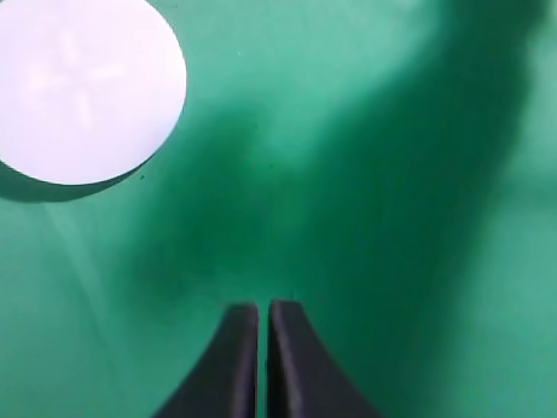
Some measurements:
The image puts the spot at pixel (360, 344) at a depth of 30.4 centimeters.
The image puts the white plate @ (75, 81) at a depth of 32.1 centimeters.
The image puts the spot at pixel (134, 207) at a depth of 31.7 centimeters.
